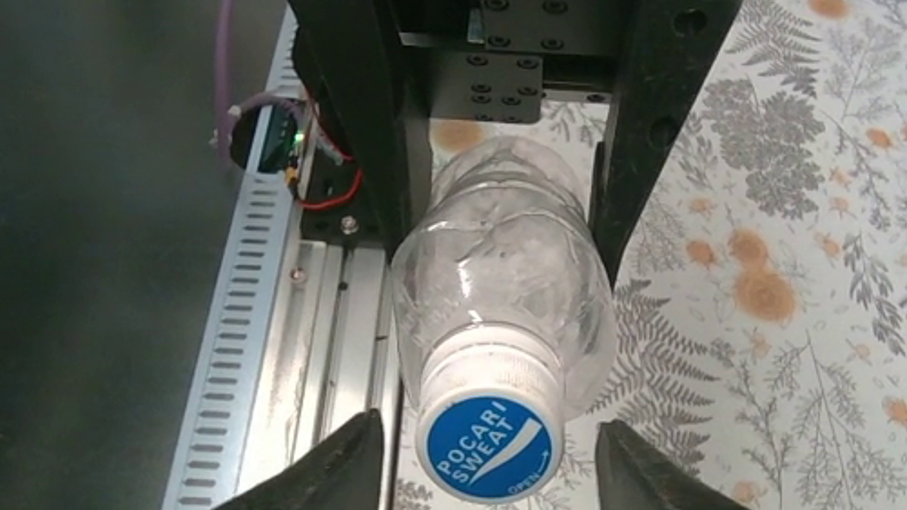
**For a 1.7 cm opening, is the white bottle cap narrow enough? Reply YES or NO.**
NO

